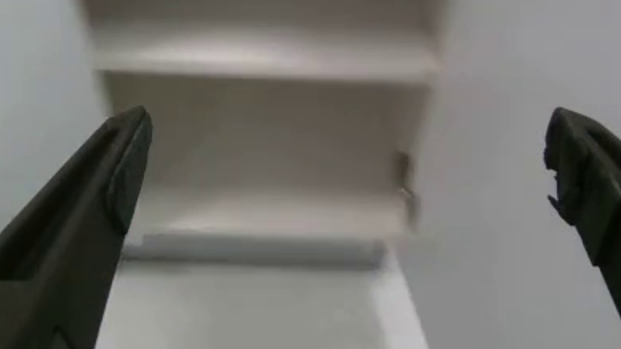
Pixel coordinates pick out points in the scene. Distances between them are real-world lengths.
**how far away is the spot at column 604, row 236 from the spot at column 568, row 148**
approximately 21 mm

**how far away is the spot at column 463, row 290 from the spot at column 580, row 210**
approximately 439 mm

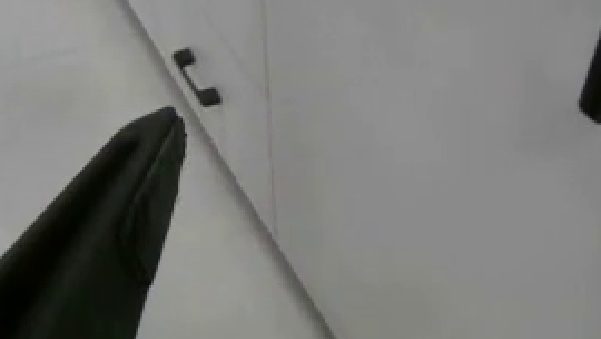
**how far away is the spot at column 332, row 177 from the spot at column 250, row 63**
approximately 164 mm

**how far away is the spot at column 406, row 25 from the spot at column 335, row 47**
approximately 108 mm

